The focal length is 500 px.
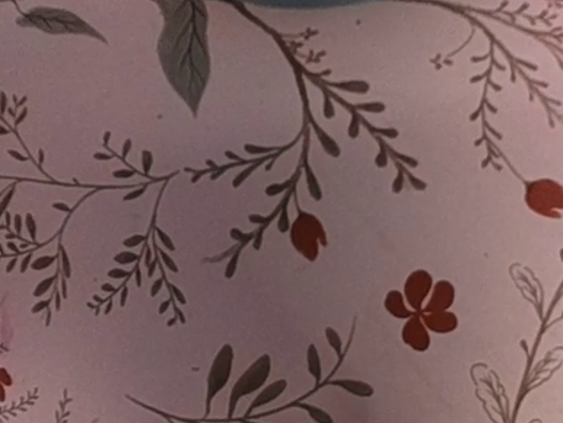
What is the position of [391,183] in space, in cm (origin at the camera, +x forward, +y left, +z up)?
(11.2, -2.5, 0.7)

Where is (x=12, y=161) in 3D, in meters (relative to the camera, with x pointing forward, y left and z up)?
(0.137, 0.082, 0.016)

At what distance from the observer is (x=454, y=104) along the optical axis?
0.361ft

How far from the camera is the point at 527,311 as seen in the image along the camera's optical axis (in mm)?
101

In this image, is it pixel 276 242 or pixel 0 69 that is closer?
pixel 276 242

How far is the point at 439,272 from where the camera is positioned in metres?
0.11

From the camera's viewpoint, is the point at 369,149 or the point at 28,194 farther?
the point at 28,194

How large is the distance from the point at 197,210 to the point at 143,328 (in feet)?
0.11

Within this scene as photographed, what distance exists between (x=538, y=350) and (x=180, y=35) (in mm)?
121

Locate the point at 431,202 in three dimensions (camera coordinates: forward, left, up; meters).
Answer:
(0.109, -0.034, 0.002)

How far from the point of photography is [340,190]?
11.4 cm

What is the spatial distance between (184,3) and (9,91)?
6.3 centimetres

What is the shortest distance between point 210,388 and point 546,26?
0.12 m

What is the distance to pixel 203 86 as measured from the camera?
125mm

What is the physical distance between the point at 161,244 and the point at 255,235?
2.5cm

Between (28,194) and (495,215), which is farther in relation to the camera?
(28,194)

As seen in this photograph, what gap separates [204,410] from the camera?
116mm

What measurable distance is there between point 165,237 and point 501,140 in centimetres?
8.4

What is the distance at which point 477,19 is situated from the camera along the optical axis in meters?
0.11

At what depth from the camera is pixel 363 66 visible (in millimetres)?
116

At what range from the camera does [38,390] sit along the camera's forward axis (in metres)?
0.13
